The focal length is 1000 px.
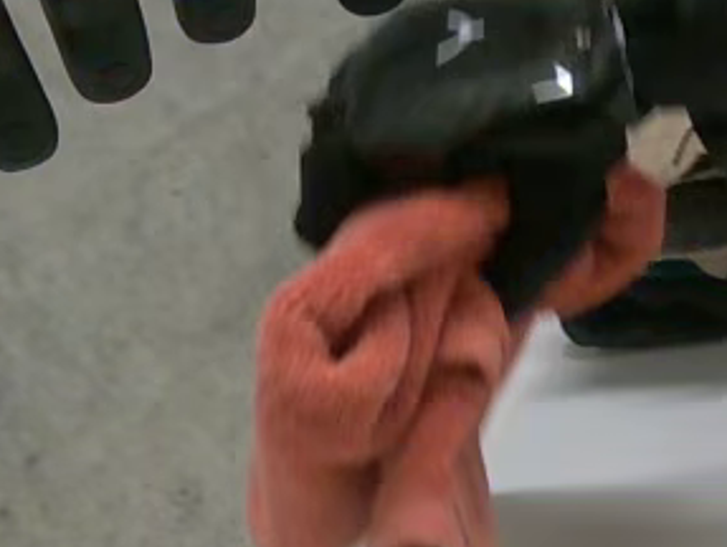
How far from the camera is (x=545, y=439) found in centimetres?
65.2

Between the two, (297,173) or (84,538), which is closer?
(84,538)

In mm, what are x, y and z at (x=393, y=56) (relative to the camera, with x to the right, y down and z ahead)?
(11, -72, 345)

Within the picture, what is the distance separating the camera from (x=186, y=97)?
832mm

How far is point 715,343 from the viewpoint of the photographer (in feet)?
2.095

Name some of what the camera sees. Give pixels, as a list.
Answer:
- bunched orange cloth [373,388]

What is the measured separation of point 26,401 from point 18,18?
280 millimetres

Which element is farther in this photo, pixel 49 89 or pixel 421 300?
pixel 49 89

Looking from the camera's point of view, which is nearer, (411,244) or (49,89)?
(411,244)

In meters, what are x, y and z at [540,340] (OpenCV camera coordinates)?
(0.149, 0.057, 0.831)

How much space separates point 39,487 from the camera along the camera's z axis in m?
0.672

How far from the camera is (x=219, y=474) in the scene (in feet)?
2.511

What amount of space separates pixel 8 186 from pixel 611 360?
0.443 metres

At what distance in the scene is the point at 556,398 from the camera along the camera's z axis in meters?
0.702

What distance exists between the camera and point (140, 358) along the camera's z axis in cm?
74.7

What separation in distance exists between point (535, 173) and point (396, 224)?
5.1 cm

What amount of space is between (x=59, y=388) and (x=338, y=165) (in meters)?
0.423

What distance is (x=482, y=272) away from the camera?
340mm
